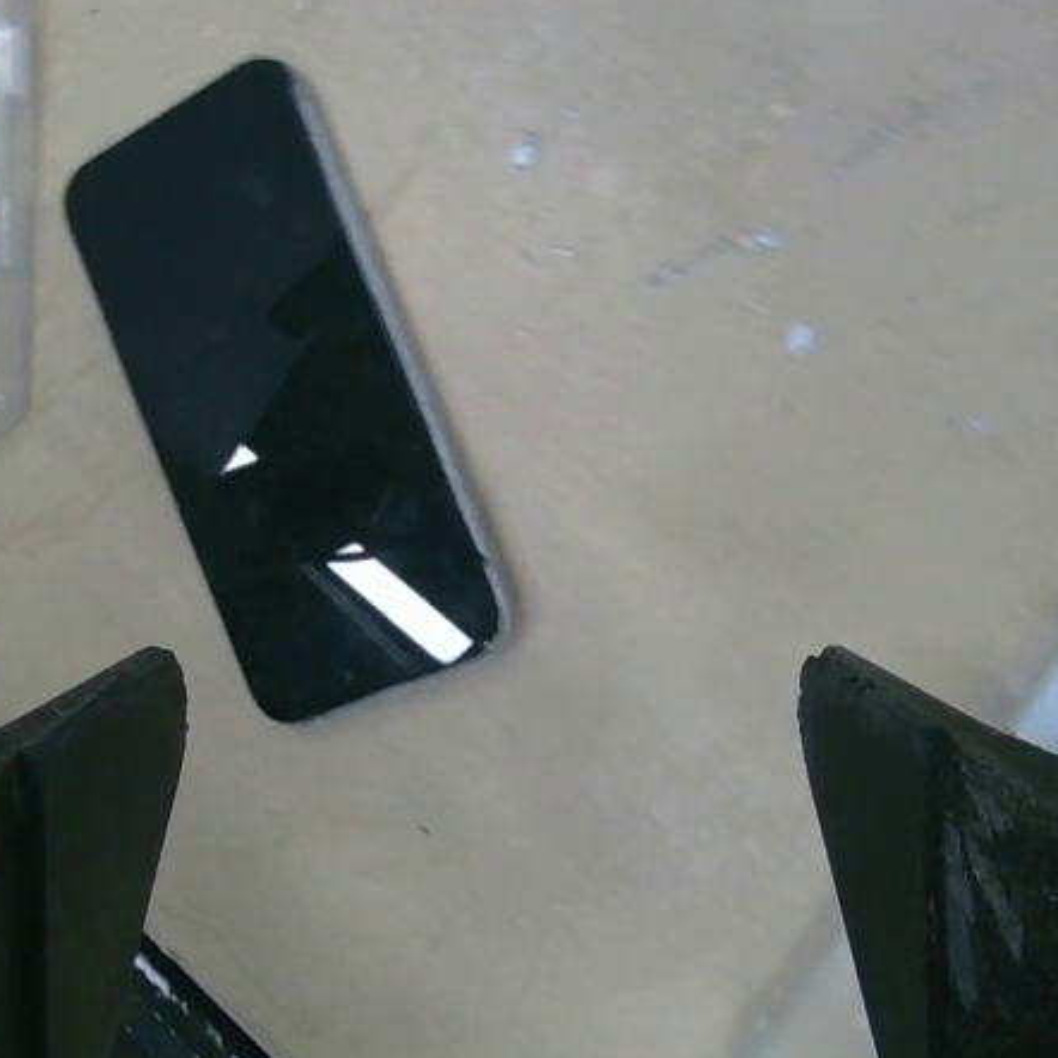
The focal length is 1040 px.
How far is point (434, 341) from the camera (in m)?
0.236
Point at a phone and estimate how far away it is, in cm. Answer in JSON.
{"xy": [269, 360], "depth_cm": 24.1}
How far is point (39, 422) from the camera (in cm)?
27.3
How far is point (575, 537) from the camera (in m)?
0.232
